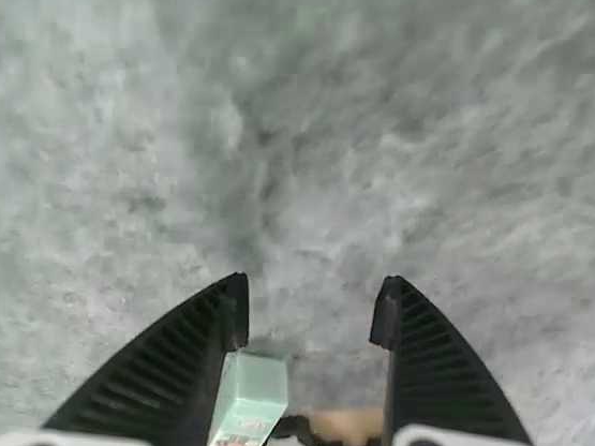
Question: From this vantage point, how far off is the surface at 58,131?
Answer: 10 centimetres

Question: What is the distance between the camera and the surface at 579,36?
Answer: 9 centimetres

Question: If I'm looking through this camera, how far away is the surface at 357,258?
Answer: 12 centimetres

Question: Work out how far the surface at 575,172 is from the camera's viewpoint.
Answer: 11 centimetres

